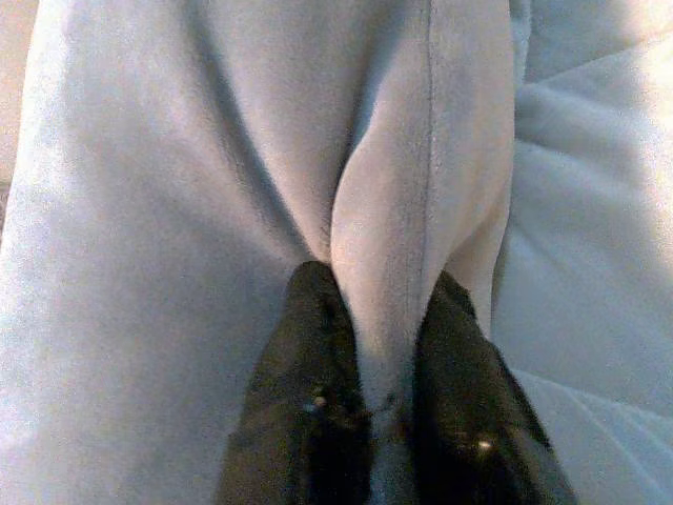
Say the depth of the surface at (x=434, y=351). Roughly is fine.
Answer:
Looks like 62 mm.
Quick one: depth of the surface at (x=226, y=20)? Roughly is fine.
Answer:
93 mm.
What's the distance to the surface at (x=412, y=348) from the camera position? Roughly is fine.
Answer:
Depth: 65 mm.
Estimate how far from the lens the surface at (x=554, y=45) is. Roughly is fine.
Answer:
About 143 mm from the camera.
